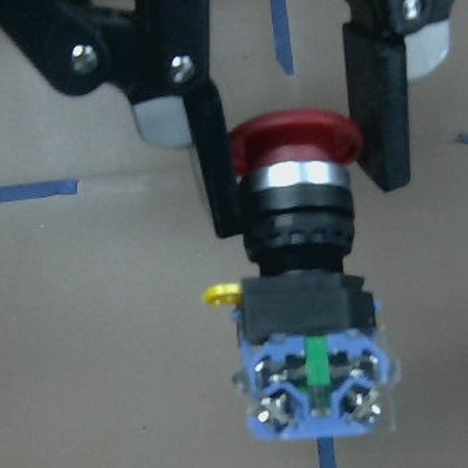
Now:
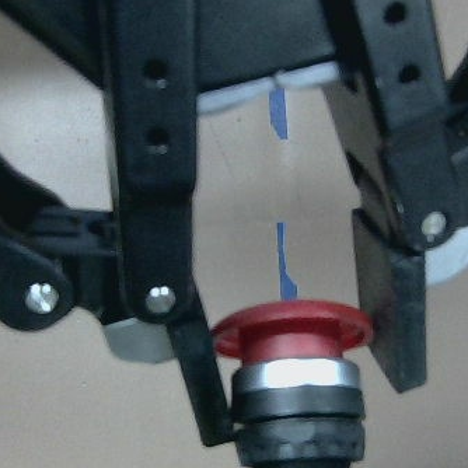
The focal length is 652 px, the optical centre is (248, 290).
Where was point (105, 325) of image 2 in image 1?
moved
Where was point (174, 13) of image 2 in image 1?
moved
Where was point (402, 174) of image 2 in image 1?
moved
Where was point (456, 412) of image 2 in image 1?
out of view
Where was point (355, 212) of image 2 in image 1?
moved
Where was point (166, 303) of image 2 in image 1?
moved
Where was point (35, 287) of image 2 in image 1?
moved
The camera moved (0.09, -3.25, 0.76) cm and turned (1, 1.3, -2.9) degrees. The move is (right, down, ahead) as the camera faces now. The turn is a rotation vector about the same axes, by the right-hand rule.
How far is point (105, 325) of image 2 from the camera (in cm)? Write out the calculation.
In image 1: it moved, so can't triangulate
Depth by eye ~ 12.2 cm
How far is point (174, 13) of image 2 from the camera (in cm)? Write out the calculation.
In image 1: it moved, so can't triangulate
Depth by eye ~ 8.3 cm
